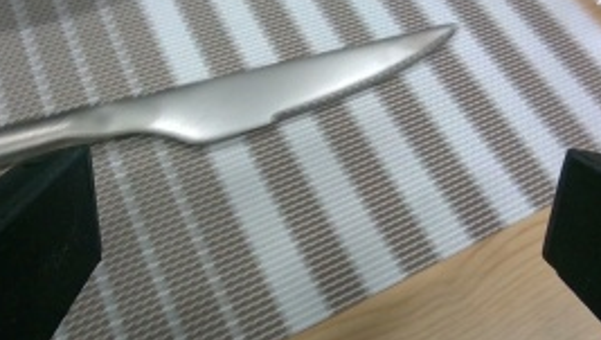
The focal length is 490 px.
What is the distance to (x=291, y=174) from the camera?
142 millimetres

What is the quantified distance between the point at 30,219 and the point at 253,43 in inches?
4.19

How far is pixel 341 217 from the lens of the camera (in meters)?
0.138

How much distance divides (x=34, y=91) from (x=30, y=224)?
0.298ft

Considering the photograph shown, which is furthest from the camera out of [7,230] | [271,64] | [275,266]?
[271,64]

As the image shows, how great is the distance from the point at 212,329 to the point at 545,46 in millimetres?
147

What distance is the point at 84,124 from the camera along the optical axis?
133 mm

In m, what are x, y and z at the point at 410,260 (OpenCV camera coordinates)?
(0.030, 0.024, 0.135)

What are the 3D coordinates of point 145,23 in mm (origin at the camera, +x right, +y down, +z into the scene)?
(-52, -49, 159)

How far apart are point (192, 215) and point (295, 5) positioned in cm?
8.4

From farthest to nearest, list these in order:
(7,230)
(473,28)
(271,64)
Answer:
(473,28) > (271,64) > (7,230)

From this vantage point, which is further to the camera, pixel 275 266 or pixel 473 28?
pixel 473 28

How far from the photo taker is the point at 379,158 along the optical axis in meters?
0.147

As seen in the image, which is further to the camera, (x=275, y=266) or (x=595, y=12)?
(x=595, y=12)

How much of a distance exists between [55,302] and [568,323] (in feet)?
0.408

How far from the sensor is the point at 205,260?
0.420 ft

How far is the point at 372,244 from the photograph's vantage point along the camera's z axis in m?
0.135

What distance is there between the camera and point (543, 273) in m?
0.138

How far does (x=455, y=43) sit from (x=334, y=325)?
0.345 feet

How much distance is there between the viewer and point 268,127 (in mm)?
147

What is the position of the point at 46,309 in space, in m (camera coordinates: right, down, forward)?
(-0.039, 0.021, 0.074)

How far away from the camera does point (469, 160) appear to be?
0.494 feet

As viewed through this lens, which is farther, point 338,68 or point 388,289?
point 338,68
